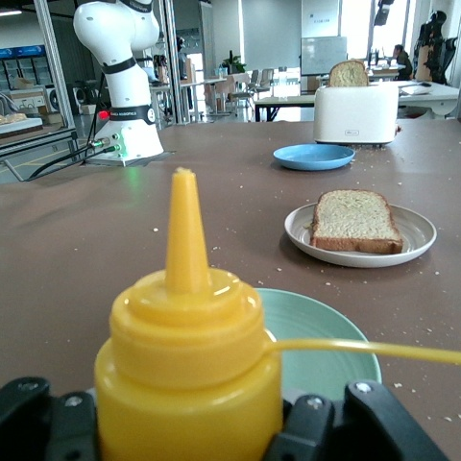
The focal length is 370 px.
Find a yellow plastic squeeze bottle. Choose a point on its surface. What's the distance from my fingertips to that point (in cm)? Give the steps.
Where the fingertips would meet: at (206, 367), depth ≈ 16.4 cm
Yellow plastic squeeze bottle: at (188, 374), depth ≈ 8.2 cm
Forward = object depth - fingertip depth = 8.2 - 16.4 = -8.2 cm
Right of the fingertips ≈ 0.1 cm
Down from the fingertips ≈ -2.8 cm
Distance = √(forward² + right² + down²) = √((-8.2)² + 0.1² + (-2.8)²) = 8.7 cm
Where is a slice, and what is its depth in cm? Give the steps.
Location: (353, 220)
Edges: (314, 218), (394, 223)
Size in the image = √((394 - 314)² + (223 - 218)²) = 80 px
Physical size ≈ 10.7 cm
Distance from the camera = focal length × physical size / size in the image = 370 × 10.7 / 80 = 49.5 cm
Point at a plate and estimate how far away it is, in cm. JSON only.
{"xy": [417, 230], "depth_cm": 50.5}
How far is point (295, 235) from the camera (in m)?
0.521
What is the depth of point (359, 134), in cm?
103.8
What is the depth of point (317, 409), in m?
0.103
